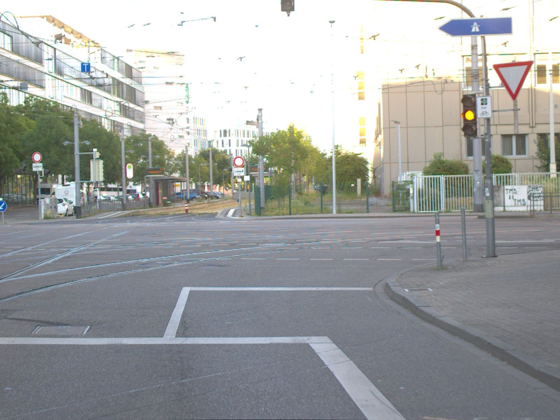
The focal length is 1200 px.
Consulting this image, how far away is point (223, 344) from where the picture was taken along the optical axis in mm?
12109

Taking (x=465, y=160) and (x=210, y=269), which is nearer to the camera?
(x=210, y=269)

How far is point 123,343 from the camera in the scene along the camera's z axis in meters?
12.3

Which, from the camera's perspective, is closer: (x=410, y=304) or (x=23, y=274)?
(x=410, y=304)

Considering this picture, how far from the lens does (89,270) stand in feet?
75.6

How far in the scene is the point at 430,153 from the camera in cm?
7976

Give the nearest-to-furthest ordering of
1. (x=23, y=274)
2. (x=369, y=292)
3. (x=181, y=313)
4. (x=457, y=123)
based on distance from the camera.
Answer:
(x=181, y=313)
(x=369, y=292)
(x=23, y=274)
(x=457, y=123)

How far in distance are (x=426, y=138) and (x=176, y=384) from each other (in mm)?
71154

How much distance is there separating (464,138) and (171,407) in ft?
238

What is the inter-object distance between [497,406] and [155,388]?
106 inches

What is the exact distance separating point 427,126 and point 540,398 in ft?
235

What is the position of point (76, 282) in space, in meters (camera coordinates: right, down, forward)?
(-3.40, 1.20, 19.98)

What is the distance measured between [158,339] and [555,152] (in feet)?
215

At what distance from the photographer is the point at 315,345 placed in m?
12.0

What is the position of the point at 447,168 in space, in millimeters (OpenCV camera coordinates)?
(9383, -2313, 67285)

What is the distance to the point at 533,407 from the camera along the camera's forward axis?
342 inches

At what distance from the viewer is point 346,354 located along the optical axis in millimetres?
11511

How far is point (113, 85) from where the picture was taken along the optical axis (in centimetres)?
4440

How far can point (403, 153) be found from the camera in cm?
7991

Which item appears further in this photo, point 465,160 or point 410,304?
point 465,160

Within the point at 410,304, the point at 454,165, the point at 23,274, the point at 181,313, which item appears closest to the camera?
the point at 181,313

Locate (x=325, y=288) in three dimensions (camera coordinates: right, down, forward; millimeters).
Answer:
(710, 1222, 18686)

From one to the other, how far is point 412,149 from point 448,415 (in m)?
72.1
